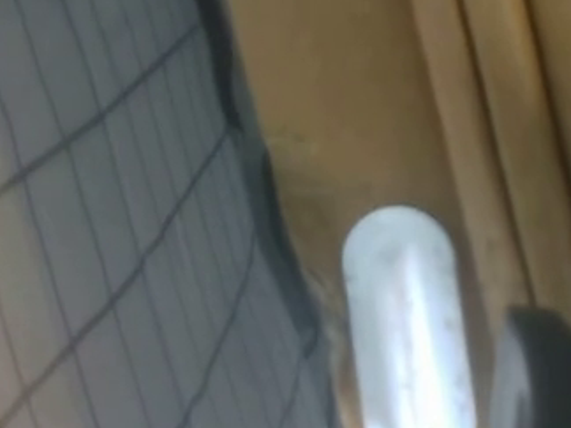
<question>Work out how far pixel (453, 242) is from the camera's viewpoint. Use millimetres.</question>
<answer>146 mm</answer>
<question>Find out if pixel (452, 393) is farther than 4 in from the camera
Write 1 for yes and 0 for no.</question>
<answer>1</answer>
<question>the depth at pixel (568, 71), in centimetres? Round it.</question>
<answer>13 cm</answer>
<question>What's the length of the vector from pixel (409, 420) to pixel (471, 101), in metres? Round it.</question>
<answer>0.04 m</answer>
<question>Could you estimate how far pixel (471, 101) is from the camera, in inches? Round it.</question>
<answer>5 in</answer>
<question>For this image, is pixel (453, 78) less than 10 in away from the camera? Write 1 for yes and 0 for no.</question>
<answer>1</answer>
